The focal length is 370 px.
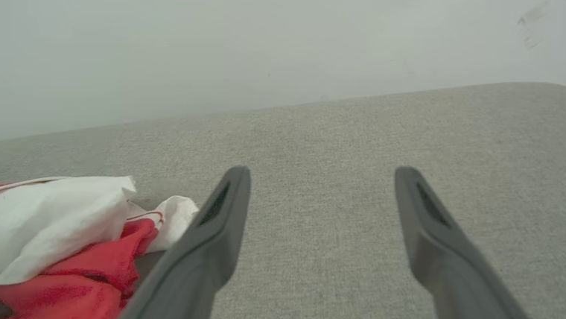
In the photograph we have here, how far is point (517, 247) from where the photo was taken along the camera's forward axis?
22.9 cm

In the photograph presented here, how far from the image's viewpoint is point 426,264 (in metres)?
0.08

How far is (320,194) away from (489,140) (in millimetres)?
173

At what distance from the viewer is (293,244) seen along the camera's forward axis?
0.26m

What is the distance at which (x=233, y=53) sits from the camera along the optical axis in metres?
0.61

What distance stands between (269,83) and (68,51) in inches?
13.20

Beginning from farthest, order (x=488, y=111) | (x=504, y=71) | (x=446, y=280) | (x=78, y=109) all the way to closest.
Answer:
(x=78, y=109)
(x=504, y=71)
(x=488, y=111)
(x=446, y=280)

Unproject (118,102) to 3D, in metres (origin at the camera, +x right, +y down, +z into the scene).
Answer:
(-0.295, -0.103, 0.680)

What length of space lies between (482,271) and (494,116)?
347 mm

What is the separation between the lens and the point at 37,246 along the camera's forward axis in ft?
0.73

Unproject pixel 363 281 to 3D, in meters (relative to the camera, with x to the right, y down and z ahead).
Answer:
(0.051, 0.077, 0.227)

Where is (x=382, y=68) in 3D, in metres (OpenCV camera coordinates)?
(0.170, -0.156, 0.606)

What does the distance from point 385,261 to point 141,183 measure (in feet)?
0.76

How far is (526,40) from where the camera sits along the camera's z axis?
0.56m

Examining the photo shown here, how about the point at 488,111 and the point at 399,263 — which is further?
the point at 488,111

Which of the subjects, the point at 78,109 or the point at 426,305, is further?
the point at 78,109

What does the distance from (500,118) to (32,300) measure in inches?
16.13

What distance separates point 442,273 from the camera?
74 millimetres

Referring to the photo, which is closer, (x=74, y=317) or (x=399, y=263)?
(x=74, y=317)

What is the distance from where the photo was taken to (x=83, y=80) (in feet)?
2.16

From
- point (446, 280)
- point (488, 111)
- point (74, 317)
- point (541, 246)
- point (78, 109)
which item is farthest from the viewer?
point (78, 109)

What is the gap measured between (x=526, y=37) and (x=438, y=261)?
2.108 feet

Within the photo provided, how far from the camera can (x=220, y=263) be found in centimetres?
8.4
